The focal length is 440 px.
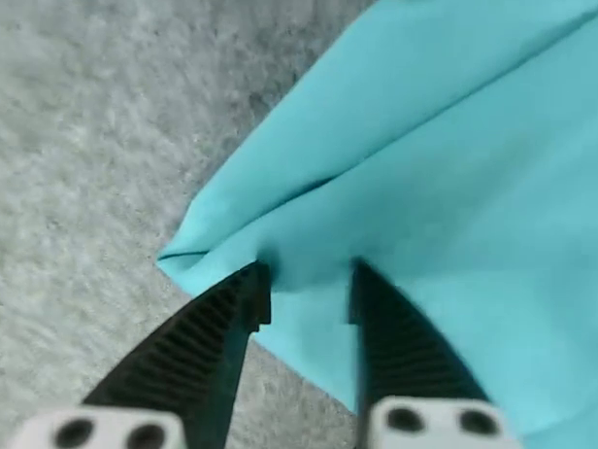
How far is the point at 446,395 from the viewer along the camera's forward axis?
0.08 m

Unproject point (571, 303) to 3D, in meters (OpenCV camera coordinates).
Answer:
(0.094, 0.027, 0.154)

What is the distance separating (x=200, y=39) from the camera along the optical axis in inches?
4.55

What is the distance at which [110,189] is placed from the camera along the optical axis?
0.459 feet

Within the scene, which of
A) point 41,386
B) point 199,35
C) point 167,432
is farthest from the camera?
point 41,386

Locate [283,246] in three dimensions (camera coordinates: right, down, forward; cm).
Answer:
(-0.5, 0.7, 14.6)

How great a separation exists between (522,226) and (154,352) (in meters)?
0.12

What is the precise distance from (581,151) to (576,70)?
24 millimetres

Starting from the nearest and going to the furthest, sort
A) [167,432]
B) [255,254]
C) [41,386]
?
[167,432] < [255,254] < [41,386]

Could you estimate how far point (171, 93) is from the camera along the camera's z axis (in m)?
0.12

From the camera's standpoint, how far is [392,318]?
108 millimetres

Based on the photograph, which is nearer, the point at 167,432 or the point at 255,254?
the point at 167,432

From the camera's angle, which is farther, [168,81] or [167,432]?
[168,81]

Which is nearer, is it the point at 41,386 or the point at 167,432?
the point at 167,432

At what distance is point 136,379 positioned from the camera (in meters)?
0.09

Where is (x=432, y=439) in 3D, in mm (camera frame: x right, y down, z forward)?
(22, 35, 73)

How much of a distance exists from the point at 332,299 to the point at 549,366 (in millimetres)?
86

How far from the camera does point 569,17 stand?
0.353 ft

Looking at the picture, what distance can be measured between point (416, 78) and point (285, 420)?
5.88 inches

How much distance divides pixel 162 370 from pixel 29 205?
0.09 m

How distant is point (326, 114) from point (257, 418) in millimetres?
137

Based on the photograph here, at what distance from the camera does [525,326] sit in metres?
0.16

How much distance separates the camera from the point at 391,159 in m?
0.14
